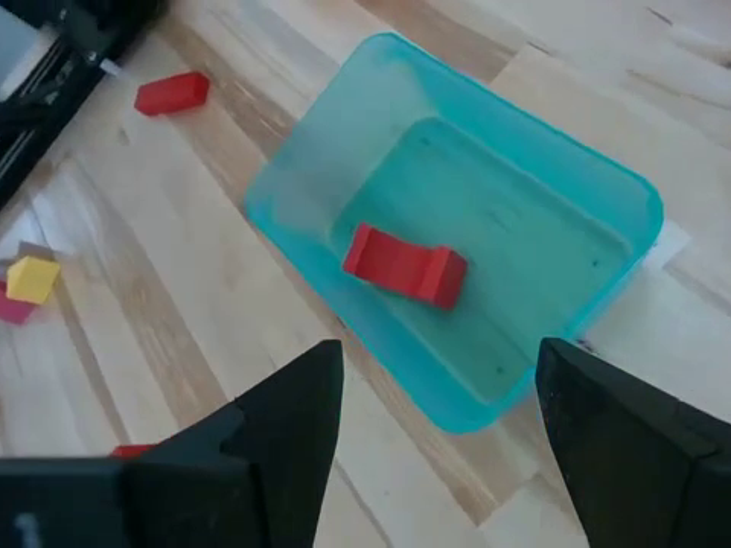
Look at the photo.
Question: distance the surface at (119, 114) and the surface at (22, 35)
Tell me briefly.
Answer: About 505 millimeters, straight-line.

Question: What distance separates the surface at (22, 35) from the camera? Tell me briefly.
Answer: I'd say 828 millimeters.

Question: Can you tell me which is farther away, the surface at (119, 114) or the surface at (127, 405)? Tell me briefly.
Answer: The surface at (119, 114).

